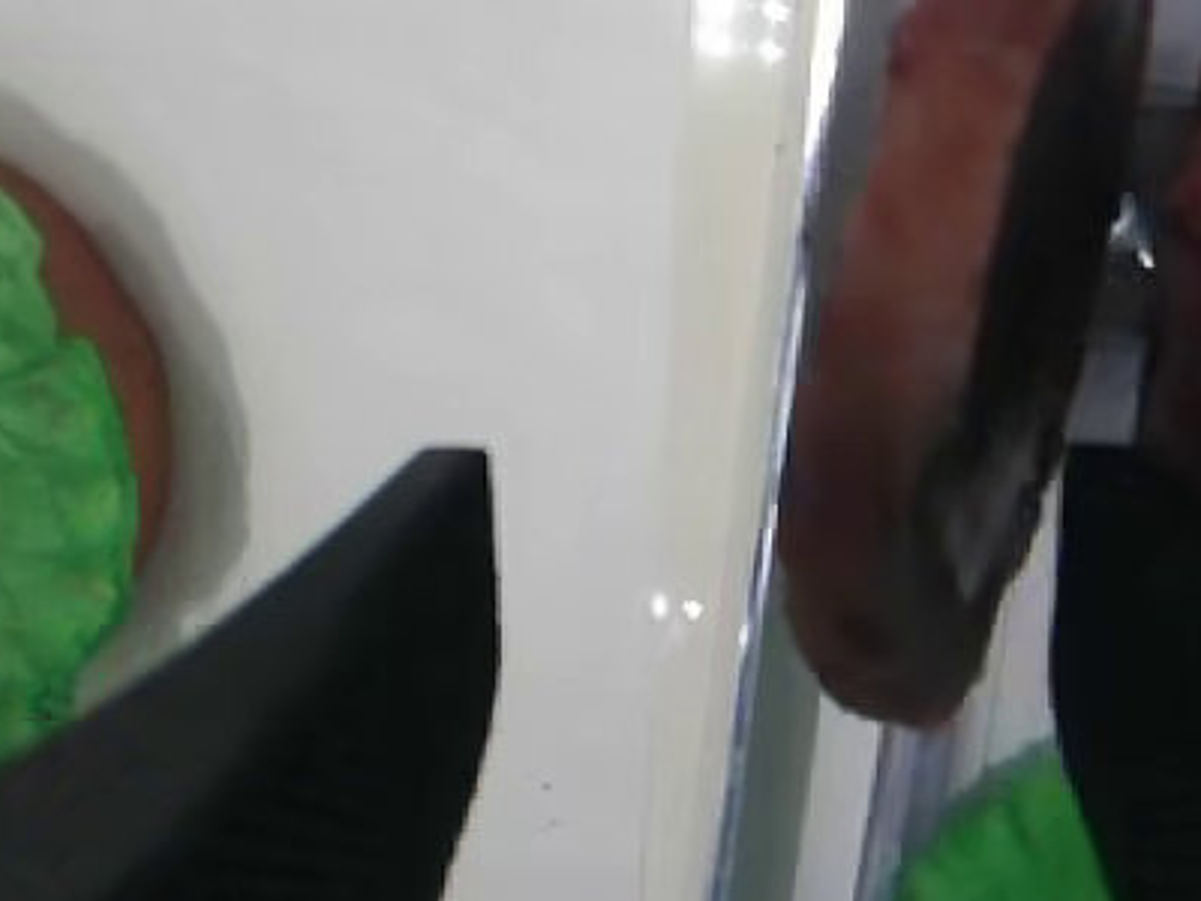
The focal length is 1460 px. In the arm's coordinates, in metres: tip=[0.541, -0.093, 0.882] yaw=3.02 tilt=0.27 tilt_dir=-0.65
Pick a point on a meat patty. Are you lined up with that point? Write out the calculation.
Meat patty: pixel (971, 322)
Going straight down, the gripper lands at: (783, 527)
Error right in the picture ≈ 0.016 m
Error up in the picture ≈ 0.020 m
Picture right, in the arm's axes = (cos(yaw), sin(yaw)) = (cos(3.02), sin(3.02)) = (-0.993, 0.121)
Picture up, in the arm's axes = (-sin(yaw), cos(yaw)) = (-0.121, -0.993)
Move = error right × picture right + error up × picture up = 0.016 × (-0.993, 0.121) + 0.020 × (-0.121, -0.993) = (-0.018, -0.018) m
New position = tip + move = (0.541, -0.093) + (-0.018, -0.018) = (0.523, -0.111) m
Distance to move = √((-0.018)² + (-0.018)²) = 0.025 m
Lined up (within 0.02 m)? 0.025 ≥ 0.02, so no
